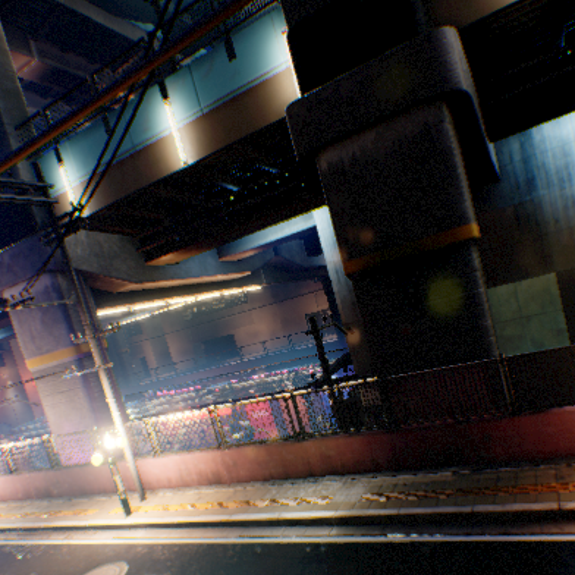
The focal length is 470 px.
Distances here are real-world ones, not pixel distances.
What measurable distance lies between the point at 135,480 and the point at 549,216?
57.8ft

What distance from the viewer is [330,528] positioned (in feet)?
29.1

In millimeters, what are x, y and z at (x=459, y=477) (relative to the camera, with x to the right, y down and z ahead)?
(3598, 3989, 9207)

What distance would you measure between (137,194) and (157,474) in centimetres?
917

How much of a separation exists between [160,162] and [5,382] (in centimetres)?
4326

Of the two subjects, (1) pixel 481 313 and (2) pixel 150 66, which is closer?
(2) pixel 150 66

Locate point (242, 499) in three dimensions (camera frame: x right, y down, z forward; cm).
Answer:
(-114, 540, 1123)

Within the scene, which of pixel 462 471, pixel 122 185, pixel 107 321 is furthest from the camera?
pixel 107 321

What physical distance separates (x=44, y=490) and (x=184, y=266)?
1128 cm

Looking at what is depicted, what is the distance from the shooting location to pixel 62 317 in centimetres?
1740

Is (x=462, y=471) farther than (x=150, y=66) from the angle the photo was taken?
Yes

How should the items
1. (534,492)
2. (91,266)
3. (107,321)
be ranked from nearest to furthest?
1. (534,492)
2. (91,266)
3. (107,321)

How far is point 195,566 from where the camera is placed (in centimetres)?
880

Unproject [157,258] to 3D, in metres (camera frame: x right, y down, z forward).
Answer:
(-5.50, -1.04, 20.52)

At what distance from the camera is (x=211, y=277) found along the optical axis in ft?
82.4

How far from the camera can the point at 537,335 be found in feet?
61.8

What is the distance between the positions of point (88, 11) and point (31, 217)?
2035 cm

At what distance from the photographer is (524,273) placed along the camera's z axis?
18971 millimetres

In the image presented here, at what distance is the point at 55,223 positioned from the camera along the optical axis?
13.7m

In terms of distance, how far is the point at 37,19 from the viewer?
31.0 m

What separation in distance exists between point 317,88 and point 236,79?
2.95 m

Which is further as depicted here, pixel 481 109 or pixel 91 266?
pixel 91 266

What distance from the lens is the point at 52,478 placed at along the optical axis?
16134 millimetres
